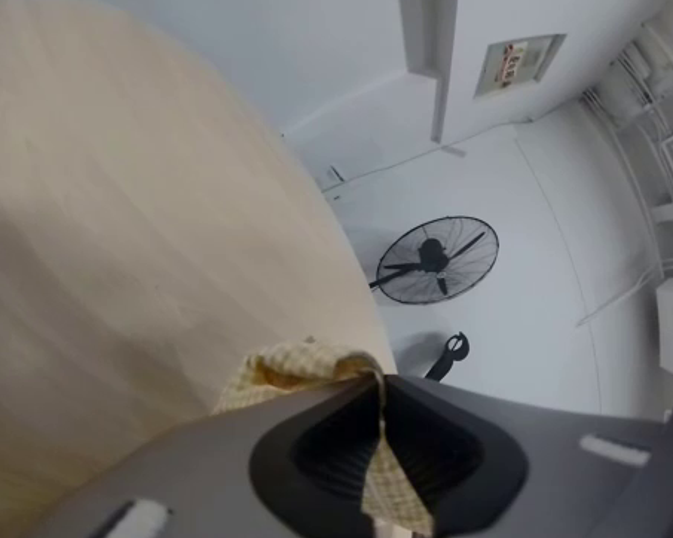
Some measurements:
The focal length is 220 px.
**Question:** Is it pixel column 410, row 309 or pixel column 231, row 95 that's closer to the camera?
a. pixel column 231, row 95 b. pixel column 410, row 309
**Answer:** a. pixel column 231, row 95

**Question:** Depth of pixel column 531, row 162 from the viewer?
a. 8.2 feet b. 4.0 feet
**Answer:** b. 4.0 feet

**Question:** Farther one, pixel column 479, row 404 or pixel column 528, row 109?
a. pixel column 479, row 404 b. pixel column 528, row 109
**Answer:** b. pixel column 528, row 109

